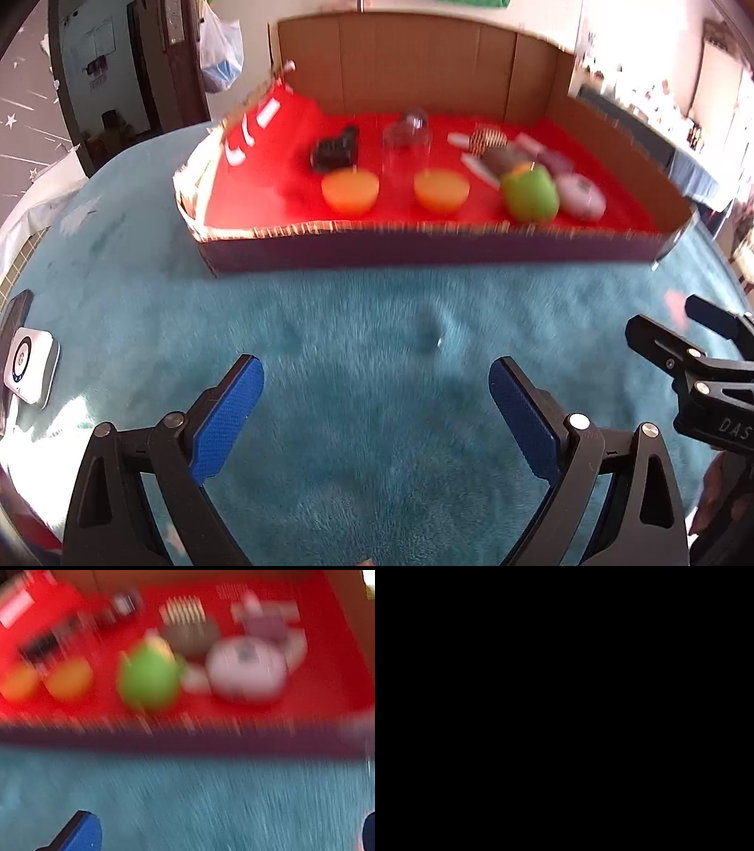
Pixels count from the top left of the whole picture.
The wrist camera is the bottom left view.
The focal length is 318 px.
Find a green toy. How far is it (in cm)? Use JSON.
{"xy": [150, 676], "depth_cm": 18.2}
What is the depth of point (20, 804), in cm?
16.0
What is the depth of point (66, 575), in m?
0.342
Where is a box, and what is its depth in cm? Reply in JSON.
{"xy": [178, 733], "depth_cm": 14.0}
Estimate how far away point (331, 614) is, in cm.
24.9
